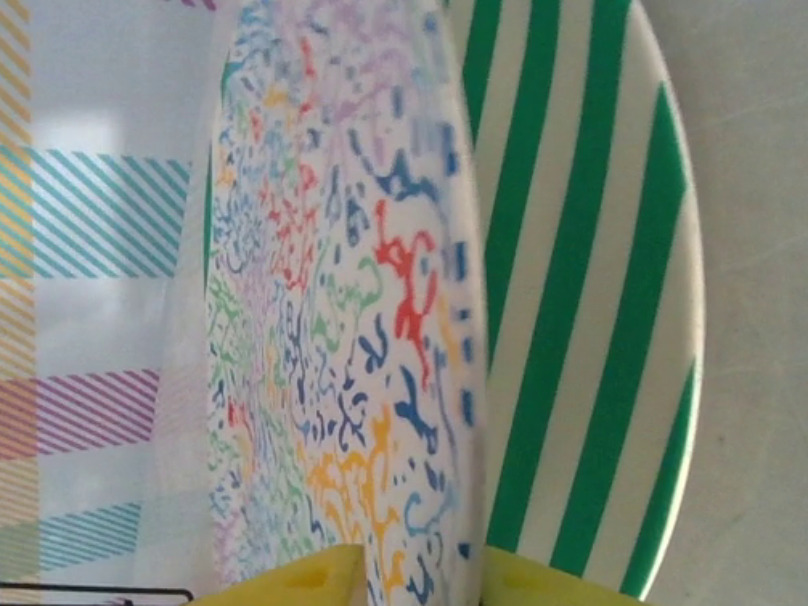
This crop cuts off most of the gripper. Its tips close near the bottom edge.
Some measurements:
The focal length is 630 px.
Measure the gap from the fingertips to the green-striped plate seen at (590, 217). I need it in meters.
0.071
